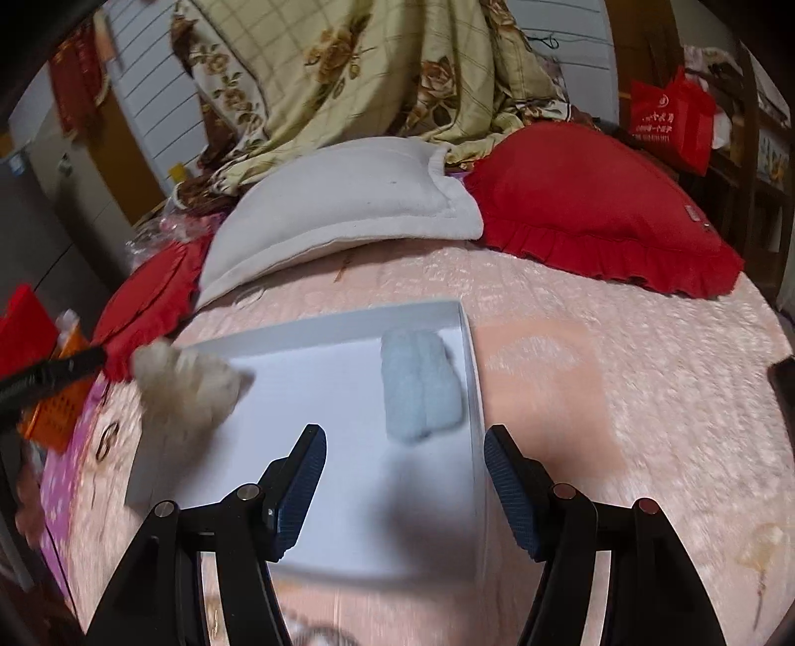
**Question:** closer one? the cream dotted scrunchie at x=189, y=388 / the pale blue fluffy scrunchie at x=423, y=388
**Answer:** the pale blue fluffy scrunchie

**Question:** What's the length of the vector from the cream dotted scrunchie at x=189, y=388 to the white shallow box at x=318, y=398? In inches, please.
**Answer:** ~5.1 in

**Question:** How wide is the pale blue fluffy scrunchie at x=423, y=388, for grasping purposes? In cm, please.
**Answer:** ~5.2 cm

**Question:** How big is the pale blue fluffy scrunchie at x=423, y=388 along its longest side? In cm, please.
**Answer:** ~7.5 cm

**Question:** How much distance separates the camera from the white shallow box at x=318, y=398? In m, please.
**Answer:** ~0.253 m

